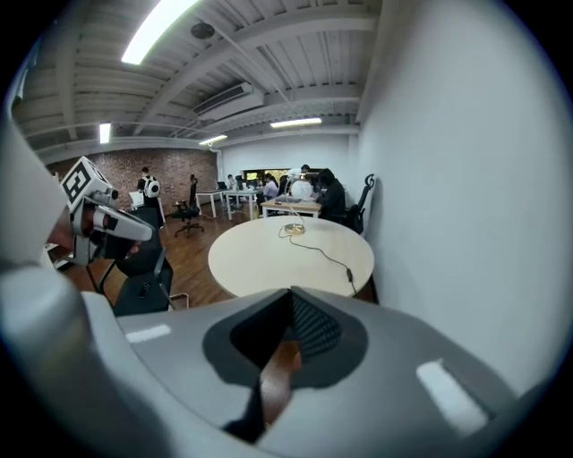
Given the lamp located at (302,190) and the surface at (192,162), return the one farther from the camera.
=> The surface at (192,162).
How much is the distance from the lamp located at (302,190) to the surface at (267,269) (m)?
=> About 0.489 m.
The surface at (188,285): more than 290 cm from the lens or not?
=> No.
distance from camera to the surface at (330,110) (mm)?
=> About 2908 mm.
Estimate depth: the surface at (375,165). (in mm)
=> About 1606 mm.
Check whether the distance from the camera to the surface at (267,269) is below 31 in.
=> Yes.
